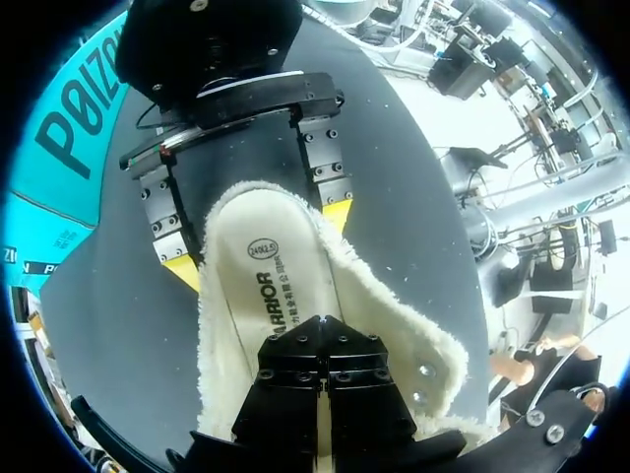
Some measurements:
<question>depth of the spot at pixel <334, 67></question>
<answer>about 240 mm</answer>
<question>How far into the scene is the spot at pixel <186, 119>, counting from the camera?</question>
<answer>about 84 mm</answer>
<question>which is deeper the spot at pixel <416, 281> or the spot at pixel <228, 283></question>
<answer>the spot at pixel <416, 281></answer>
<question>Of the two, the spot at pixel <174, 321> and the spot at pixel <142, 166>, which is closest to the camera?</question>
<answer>the spot at pixel <142, 166></answer>
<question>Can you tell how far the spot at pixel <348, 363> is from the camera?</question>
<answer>about 69 mm</answer>
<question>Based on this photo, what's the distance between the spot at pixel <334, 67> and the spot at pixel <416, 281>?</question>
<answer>about 311 mm</answer>
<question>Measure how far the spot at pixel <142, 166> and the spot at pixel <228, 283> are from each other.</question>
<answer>about 84 mm</answer>
